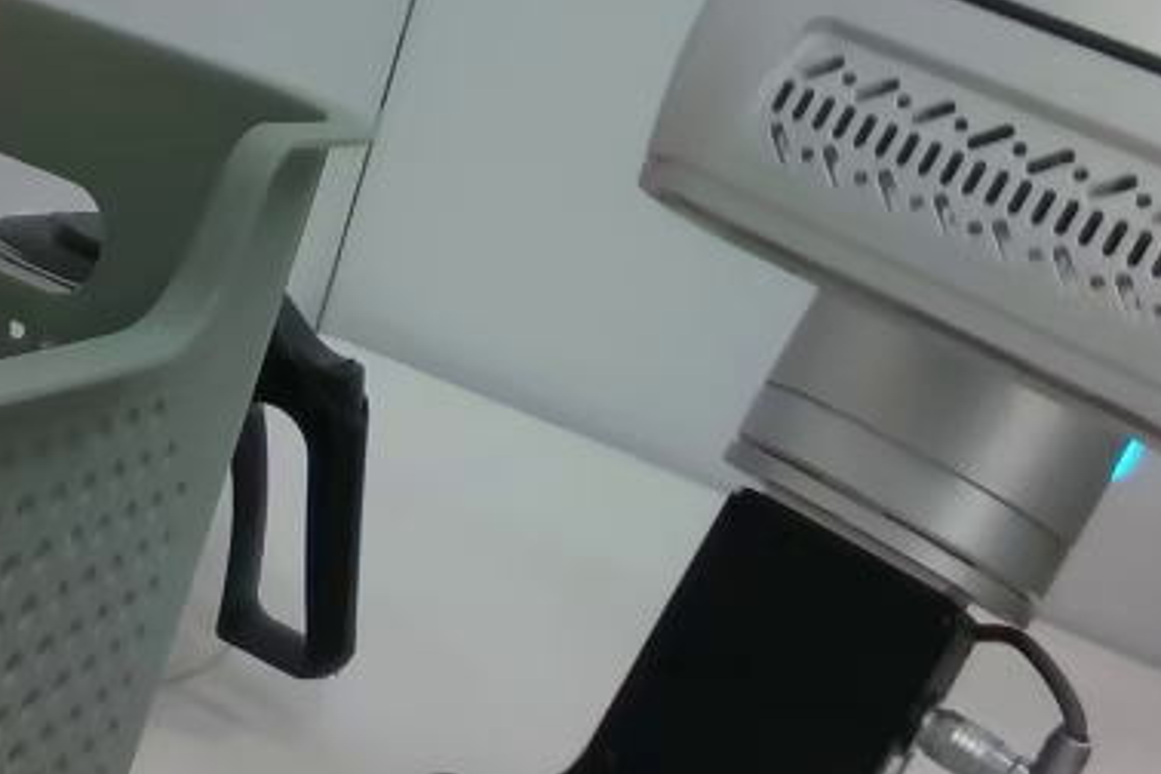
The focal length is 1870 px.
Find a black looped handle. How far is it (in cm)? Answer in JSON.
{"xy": [308, 382], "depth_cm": 50.8}
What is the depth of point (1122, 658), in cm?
82.9
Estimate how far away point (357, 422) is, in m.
0.515
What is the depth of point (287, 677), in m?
0.568
